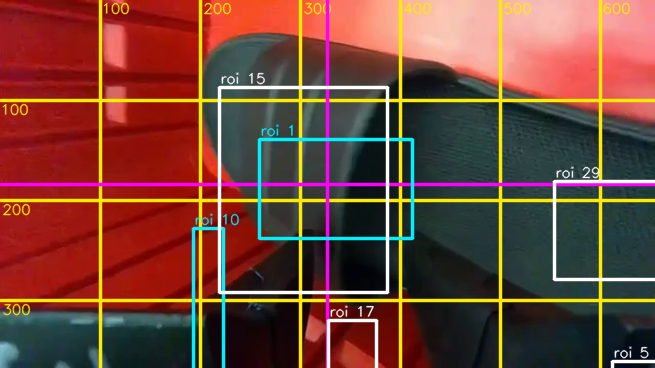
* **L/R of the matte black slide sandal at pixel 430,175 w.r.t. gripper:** right
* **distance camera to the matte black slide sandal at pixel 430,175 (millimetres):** 127
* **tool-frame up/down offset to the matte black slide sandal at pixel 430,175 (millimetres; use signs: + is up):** +16
